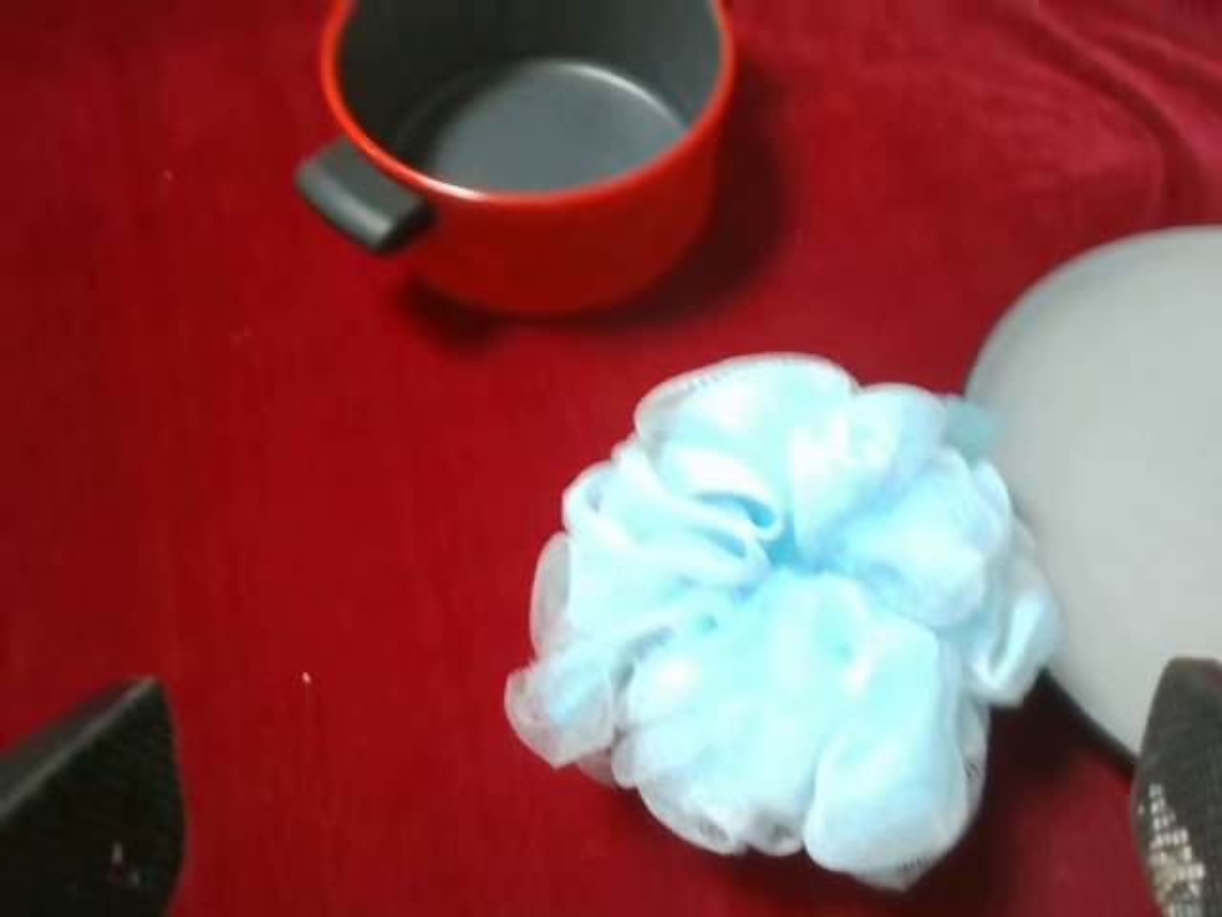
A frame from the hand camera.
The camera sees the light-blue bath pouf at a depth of 28.8 cm.
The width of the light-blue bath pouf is 13.4 cm.
